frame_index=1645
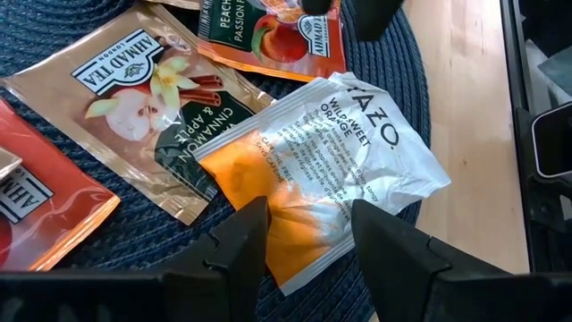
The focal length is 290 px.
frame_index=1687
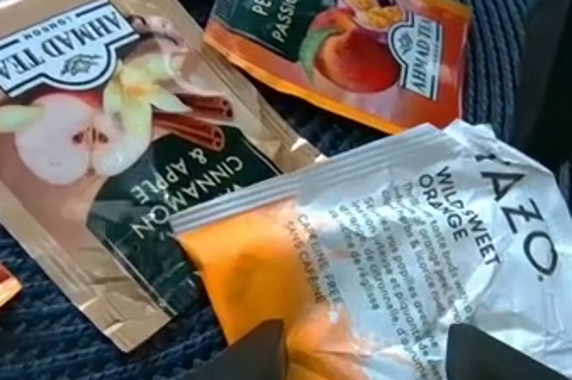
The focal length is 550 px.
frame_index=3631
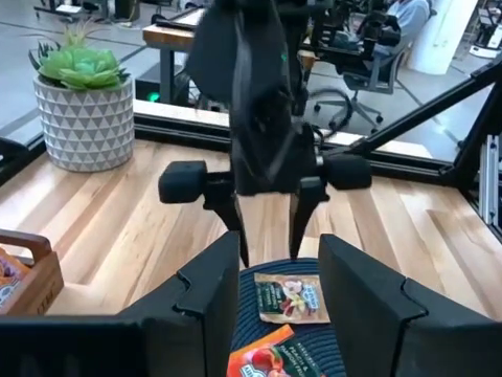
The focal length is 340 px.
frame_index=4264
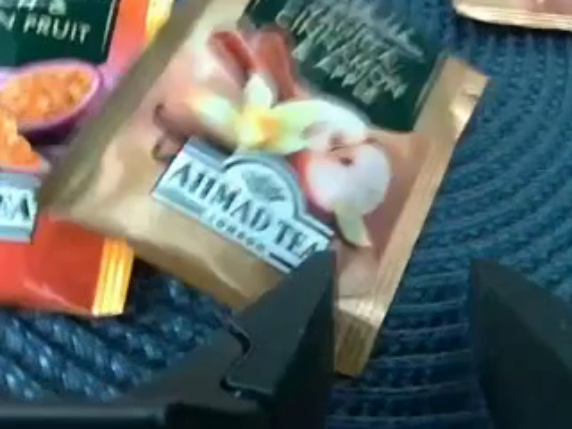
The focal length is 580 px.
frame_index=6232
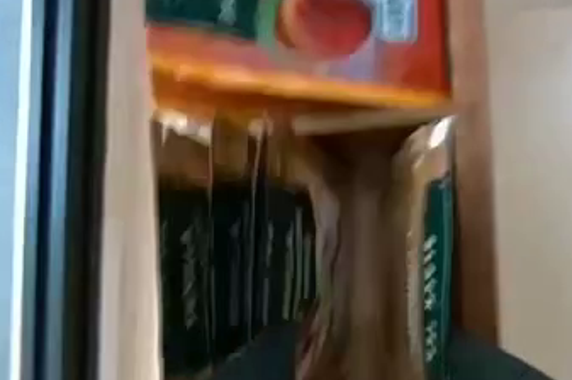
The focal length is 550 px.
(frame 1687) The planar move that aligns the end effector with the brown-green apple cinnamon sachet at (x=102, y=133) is 5.7 cm left and 4.0 cm up.
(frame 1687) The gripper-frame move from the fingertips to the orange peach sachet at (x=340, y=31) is 0.7 cm left, 6.2 cm up and 6.7 cm forward.
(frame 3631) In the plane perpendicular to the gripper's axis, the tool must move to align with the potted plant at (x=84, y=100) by 24.1 cm left and 1.6 cm up.
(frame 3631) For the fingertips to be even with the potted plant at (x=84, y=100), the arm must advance 36.7 cm.
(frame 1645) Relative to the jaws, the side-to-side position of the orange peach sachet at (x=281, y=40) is 1.3 cm left.
